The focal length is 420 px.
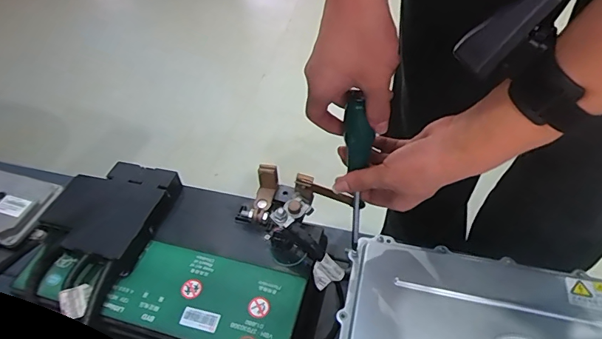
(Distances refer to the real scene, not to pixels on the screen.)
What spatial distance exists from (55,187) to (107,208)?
0.18 m

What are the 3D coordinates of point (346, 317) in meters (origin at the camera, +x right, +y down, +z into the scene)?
(0.047, 0.155, 0.450)

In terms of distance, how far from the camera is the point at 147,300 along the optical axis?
0.48m

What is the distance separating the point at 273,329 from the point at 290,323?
19 millimetres

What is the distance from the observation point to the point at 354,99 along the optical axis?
1.233ft

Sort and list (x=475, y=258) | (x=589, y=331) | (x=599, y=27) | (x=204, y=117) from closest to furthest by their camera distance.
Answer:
(x=599, y=27) < (x=589, y=331) < (x=475, y=258) < (x=204, y=117)

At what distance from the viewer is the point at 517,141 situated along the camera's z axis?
0.31 m

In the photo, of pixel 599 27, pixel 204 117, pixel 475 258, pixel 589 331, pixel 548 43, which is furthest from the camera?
pixel 204 117

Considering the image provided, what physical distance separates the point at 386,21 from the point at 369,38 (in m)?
0.02

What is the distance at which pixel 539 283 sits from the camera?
0.46 meters

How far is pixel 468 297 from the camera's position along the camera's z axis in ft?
1.46

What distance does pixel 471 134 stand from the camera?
335 mm

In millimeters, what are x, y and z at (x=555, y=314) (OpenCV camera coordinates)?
(248, 142, 430)

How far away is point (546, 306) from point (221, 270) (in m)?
0.34

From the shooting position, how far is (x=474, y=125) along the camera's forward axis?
0.34m

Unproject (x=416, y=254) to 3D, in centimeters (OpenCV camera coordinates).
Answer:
(12.9, 9.6, 48.4)

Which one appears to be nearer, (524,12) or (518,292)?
(524,12)

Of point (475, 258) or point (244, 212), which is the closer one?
point (475, 258)

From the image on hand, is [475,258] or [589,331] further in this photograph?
[475,258]

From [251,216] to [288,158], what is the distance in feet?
1.94

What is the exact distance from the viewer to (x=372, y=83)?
1.080ft

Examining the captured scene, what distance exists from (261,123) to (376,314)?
0.94 meters

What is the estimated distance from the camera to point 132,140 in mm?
1374
